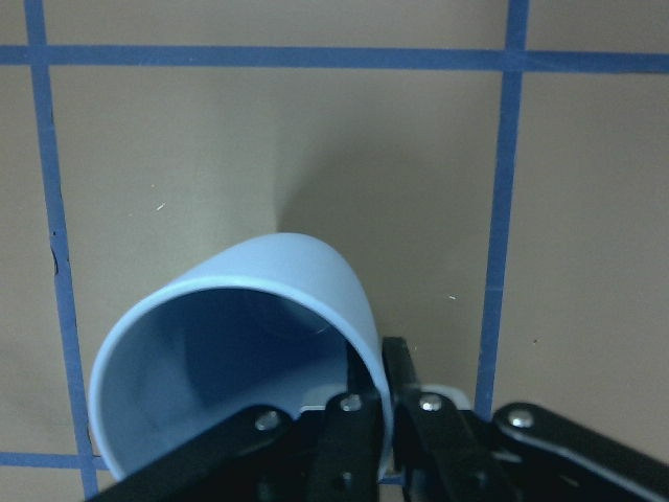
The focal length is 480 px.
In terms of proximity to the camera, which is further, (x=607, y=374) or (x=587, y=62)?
(x=607, y=374)

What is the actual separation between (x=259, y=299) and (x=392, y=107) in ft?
0.38

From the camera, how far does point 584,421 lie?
0.26m

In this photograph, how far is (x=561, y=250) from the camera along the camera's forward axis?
24.5 cm

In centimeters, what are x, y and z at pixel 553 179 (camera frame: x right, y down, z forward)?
(10.6, -3.5, 23.9)

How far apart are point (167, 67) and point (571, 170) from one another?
20.6 cm

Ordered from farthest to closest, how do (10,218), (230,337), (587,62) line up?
(10,218)
(587,62)
(230,337)

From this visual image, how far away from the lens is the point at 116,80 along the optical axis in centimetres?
24.2

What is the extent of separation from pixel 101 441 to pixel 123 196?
153 mm

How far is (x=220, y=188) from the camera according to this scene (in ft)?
0.82

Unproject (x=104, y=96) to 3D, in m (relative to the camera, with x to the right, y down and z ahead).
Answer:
(-0.119, -0.077, 0.244)

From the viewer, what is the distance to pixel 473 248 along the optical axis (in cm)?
24.8

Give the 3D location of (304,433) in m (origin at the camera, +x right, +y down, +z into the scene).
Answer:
(-0.008, 0.042, 0.110)

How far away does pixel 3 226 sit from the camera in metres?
0.25

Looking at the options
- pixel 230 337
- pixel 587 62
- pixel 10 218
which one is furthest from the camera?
pixel 10 218

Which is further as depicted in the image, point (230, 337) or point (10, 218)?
point (10, 218)

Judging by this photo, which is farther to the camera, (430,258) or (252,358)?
(430,258)

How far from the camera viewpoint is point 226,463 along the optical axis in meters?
0.09

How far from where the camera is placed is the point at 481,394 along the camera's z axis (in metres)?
0.26

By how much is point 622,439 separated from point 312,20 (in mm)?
274

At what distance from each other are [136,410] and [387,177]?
0.506 feet

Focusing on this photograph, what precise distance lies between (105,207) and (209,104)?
0.253 feet

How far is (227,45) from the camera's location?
9.35 inches
